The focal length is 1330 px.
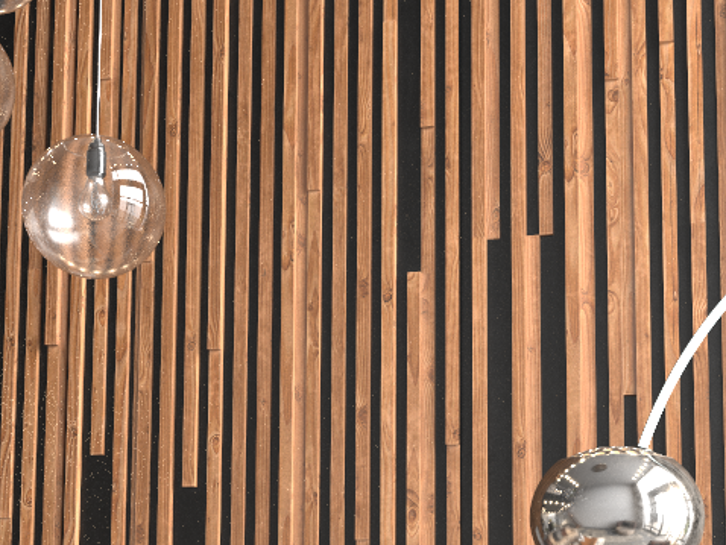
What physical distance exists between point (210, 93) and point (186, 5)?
1.11 feet

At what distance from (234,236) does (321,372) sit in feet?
1.87

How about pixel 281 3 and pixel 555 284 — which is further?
pixel 281 3

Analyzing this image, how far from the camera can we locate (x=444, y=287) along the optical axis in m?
4.31

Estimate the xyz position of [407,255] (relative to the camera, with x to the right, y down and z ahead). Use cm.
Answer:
(15, -5, 437)

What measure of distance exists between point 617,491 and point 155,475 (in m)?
2.42

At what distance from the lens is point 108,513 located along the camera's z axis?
14.5 feet

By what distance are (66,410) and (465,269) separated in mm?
1447

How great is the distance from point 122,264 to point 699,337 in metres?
1.09

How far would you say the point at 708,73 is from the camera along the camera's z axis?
14.0 ft

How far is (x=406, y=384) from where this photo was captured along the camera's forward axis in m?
4.26

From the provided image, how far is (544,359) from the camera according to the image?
4.16m

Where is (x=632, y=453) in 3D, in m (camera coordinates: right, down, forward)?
(0.49, 0.32, 2.37)

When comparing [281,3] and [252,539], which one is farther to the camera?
[281,3]

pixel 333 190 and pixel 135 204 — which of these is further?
pixel 333 190

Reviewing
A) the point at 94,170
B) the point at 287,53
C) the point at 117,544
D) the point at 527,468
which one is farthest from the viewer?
the point at 287,53

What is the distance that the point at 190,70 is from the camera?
4721mm

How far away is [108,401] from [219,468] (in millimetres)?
477

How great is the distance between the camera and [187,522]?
433 centimetres

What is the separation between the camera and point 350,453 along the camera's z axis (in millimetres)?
4250

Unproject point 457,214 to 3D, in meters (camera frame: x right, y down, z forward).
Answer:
(0.30, -0.18, 4.33)

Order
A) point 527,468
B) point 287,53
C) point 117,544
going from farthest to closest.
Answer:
point 287,53
point 117,544
point 527,468

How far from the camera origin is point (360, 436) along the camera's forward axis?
13.9 ft
